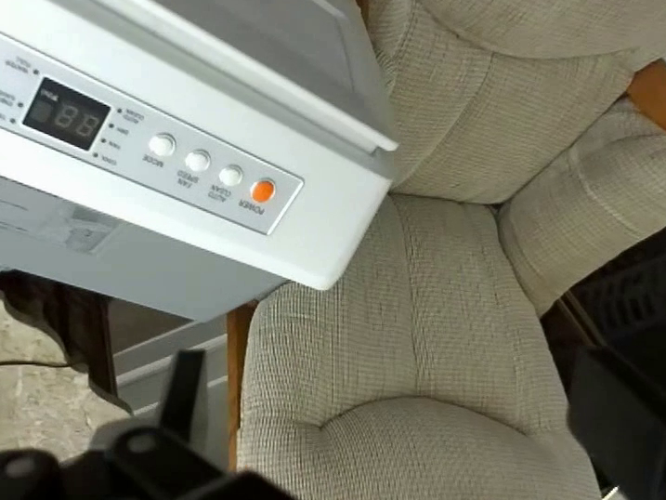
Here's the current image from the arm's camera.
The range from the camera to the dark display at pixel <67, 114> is thirty-six centimetres.
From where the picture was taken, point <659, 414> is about thirteen centimetres away.
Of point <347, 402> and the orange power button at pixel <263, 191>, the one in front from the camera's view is the orange power button at pixel <263, 191>.
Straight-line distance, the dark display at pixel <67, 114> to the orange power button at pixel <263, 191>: fourteen centimetres.
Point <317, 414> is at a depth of eighty-three centimetres.
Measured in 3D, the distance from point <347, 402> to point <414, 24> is forty-eight centimetres.
